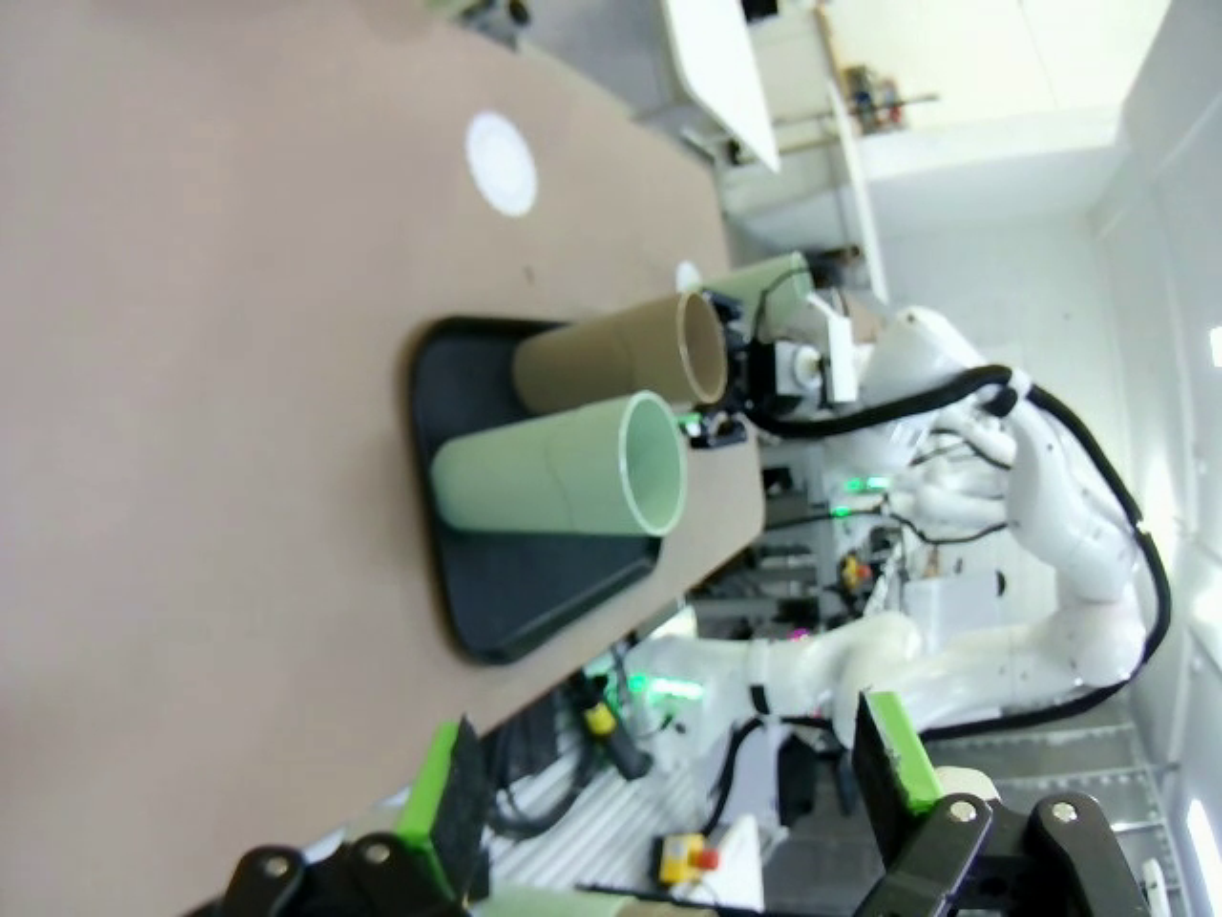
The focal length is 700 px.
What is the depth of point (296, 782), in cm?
34.7
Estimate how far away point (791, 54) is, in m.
3.35
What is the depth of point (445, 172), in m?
0.51
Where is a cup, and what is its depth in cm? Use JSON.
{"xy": [596, 469], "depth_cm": 39.0}
